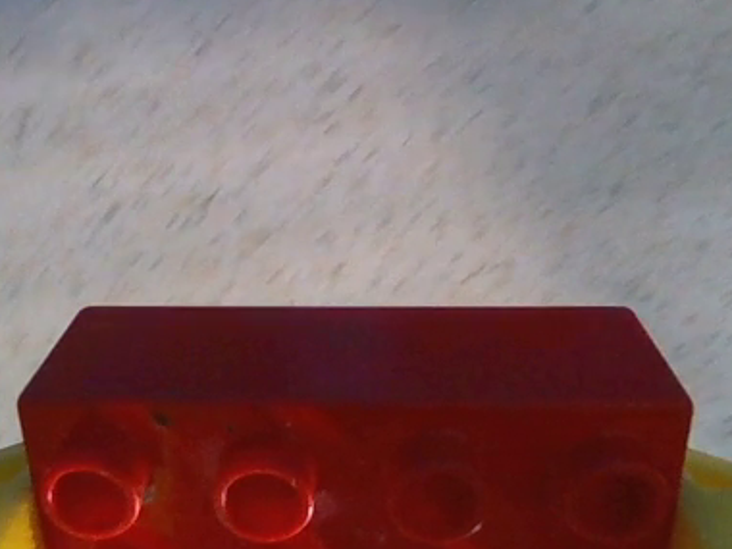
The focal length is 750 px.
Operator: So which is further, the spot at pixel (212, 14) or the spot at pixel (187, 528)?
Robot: the spot at pixel (212, 14)
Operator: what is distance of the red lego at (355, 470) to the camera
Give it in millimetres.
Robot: about 75 mm
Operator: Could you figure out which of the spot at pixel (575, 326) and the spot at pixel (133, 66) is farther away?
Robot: the spot at pixel (133, 66)
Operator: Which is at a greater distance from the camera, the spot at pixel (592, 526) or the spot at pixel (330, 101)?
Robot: the spot at pixel (330, 101)
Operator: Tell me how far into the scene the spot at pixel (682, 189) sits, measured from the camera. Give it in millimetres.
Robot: about 285 mm
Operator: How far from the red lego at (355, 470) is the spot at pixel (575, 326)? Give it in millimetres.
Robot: about 28 mm
